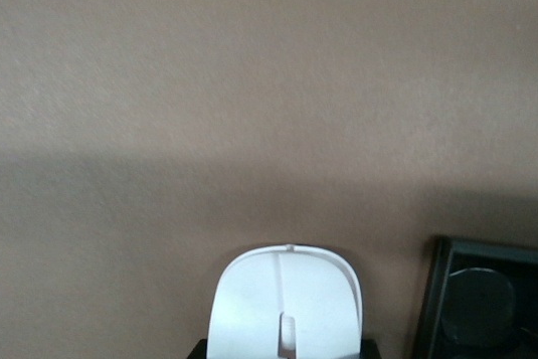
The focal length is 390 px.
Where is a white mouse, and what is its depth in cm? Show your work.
Position in the image: (284, 340)
Endpoints: (207, 353), (358, 355)
Apparent size = √((358 - 207)² + (355 - 353)²) = 151 px
Real size ≈ 5.4 cm
Depth = focal length × real size / apparent size = 390 × 5.4 / 151 = 13.9 cm
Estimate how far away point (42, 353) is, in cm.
15.3
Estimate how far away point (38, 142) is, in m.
0.141
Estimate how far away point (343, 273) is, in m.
0.143
